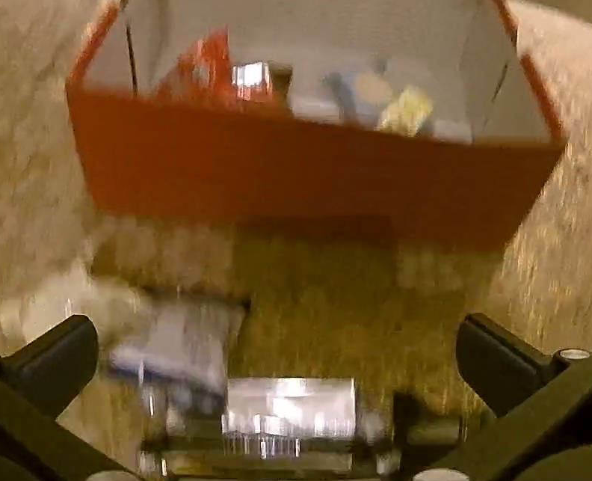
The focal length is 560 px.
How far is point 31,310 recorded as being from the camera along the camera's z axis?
270 millimetres

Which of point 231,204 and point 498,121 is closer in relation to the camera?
point 231,204

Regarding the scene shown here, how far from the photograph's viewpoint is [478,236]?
0.352 metres

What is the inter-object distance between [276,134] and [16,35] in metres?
0.351

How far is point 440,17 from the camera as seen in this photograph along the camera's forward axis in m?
0.439

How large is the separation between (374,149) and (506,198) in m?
0.094

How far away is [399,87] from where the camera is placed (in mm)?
453

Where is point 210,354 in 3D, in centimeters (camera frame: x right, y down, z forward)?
(-4.3, 5.8, 27.6)

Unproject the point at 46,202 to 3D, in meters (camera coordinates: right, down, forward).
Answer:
(-0.171, -0.024, 0.358)

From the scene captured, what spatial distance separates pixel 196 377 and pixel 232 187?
11.4 cm

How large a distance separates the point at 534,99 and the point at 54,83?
0.375 m

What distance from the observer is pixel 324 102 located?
1.432 feet

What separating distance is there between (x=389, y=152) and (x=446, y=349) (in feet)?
0.412

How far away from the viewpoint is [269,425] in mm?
268

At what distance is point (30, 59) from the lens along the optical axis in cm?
44.9

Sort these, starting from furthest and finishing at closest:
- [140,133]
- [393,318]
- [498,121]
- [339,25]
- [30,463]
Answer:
1. [339,25]
2. [498,121]
3. [393,318]
4. [140,133]
5. [30,463]

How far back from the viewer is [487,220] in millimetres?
336

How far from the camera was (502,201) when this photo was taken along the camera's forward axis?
1.048 feet

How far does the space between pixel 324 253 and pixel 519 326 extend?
0.444ft

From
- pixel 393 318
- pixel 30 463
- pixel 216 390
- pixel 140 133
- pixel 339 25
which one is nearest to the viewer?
pixel 30 463

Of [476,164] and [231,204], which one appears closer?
[476,164]

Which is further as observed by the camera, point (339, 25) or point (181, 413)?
point (339, 25)

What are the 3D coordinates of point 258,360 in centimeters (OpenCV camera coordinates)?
(-2.1, 6.7, 31.0)
